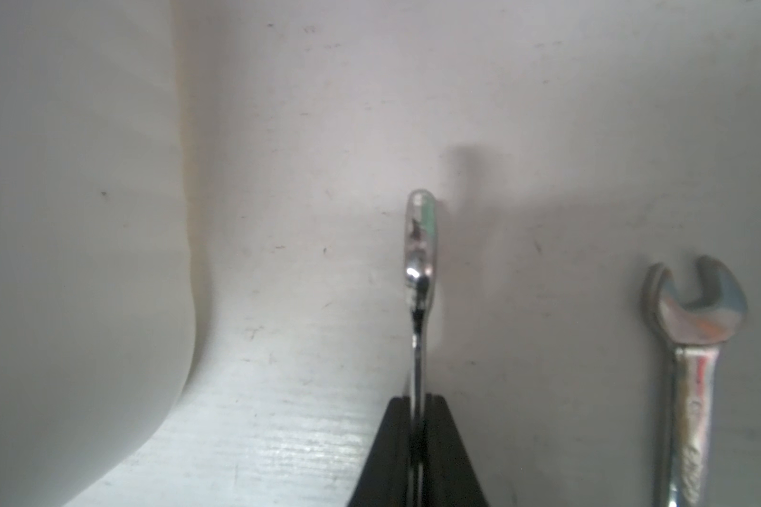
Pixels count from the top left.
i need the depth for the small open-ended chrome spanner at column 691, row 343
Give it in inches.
3.3
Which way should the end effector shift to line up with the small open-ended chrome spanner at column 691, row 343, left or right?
right
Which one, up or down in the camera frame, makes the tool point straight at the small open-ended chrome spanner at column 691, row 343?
up
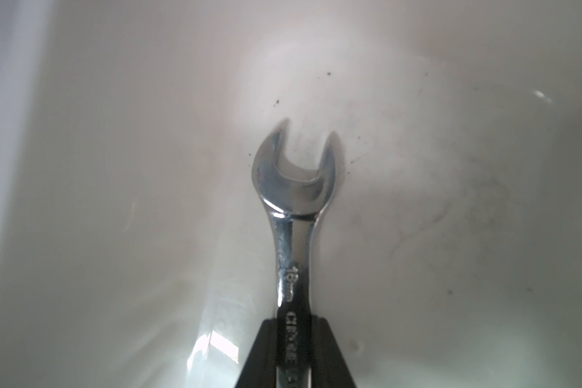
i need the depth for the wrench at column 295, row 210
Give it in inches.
3.6
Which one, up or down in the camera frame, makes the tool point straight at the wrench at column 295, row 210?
up
